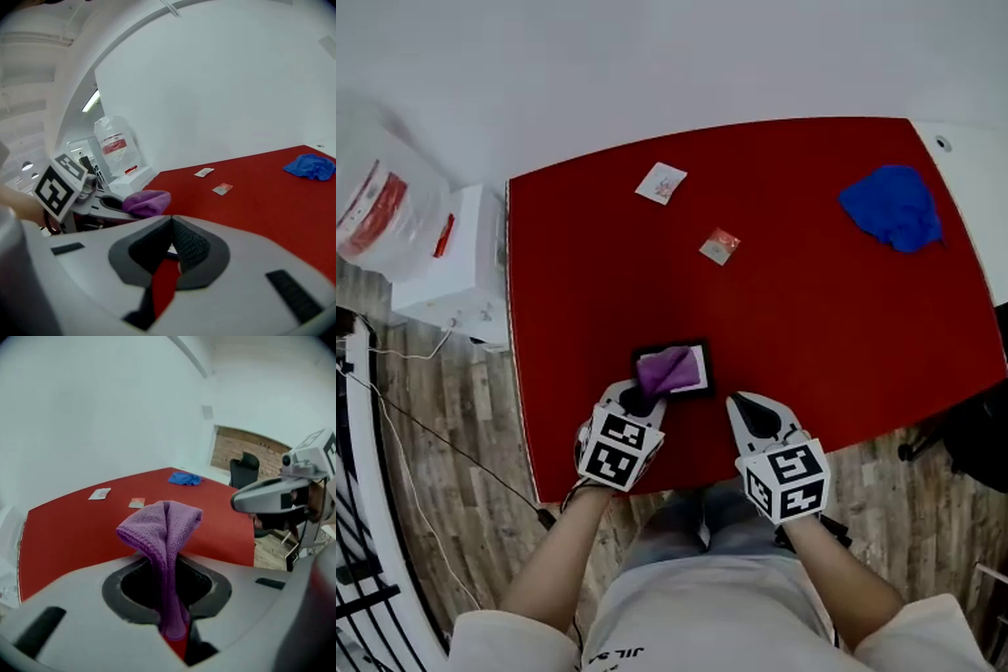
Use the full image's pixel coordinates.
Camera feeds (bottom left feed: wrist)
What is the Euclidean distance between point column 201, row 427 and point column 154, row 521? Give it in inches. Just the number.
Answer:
69.5
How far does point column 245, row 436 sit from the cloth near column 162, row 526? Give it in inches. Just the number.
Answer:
80.7
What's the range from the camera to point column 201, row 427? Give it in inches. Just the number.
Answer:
50.2
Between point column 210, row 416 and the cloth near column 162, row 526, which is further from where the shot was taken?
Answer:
point column 210, row 416
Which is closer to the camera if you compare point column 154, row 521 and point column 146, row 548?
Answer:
point column 146, row 548
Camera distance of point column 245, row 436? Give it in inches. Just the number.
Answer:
47.7
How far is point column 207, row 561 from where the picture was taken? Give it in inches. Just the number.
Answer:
3.0
